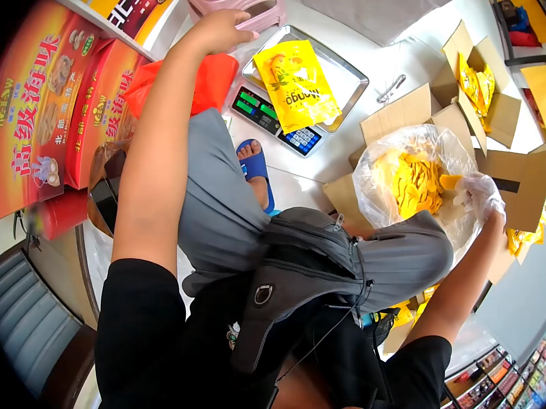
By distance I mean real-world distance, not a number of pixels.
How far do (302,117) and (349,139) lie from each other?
0.809ft

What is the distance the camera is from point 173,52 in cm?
17.3

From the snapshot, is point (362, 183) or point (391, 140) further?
point (362, 183)

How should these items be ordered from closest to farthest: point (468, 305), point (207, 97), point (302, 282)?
point (302, 282), point (468, 305), point (207, 97)

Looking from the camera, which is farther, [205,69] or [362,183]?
[362,183]

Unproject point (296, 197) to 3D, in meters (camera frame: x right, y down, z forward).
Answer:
(0.078, -0.023, 0.713)

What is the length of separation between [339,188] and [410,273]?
0.322m

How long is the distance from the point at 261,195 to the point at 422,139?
1.580 feet

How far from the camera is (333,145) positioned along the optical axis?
680 mm

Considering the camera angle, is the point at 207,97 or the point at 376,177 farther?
the point at 376,177

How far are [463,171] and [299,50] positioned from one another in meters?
0.598

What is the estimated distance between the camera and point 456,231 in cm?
49.2

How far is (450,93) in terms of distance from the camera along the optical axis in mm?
546

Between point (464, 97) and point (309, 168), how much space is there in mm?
651

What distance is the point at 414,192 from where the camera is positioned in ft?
2.076

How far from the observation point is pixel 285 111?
20.36 inches

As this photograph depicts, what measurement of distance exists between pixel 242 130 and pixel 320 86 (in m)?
0.280

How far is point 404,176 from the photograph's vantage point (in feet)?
1.989

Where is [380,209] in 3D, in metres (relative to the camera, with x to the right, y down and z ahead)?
(0.310, 0.014, 0.555)

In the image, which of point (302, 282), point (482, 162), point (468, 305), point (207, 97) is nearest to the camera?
point (302, 282)

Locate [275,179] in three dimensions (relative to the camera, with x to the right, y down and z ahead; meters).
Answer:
(0.009, -0.083, 0.702)

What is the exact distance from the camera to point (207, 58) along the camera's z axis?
17.14 inches

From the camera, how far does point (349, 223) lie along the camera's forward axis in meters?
0.626
